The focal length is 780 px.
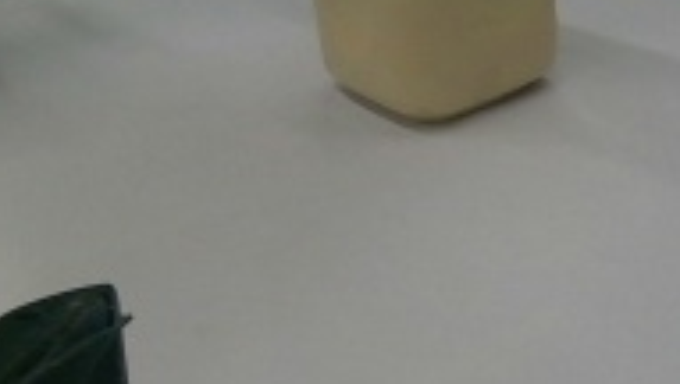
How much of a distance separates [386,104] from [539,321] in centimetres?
13.4

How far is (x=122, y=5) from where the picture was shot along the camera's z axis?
501 millimetres

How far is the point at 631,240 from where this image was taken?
0.748 feet

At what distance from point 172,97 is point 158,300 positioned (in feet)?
0.50

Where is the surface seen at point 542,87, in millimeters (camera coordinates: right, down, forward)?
(87, -45, 329)

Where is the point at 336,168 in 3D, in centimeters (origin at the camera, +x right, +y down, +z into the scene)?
(0.0, -0.8, 29.0)

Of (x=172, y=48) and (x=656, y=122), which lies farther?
(x=172, y=48)

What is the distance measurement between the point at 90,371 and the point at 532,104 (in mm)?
264

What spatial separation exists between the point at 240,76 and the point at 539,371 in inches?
9.34

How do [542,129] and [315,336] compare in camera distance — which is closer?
[315,336]

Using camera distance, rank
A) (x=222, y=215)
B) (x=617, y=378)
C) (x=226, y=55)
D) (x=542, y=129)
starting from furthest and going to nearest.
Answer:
(x=226, y=55), (x=542, y=129), (x=222, y=215), (x=617, y=378)

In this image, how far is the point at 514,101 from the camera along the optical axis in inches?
12.65

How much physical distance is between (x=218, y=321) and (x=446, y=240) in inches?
2.91

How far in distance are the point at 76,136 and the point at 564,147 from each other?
0.20m

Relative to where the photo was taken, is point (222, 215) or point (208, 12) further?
point (208, 12)

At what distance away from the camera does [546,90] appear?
0.33m

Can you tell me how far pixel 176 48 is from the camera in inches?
16.73

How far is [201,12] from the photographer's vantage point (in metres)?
0.47

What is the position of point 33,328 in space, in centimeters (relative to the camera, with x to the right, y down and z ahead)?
(-3.0, 1.4, 8.0)

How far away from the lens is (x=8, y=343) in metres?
0.08

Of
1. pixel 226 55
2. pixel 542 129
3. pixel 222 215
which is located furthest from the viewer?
pixel 226 55

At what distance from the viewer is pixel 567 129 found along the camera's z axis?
295 mm

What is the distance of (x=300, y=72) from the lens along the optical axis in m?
0.38
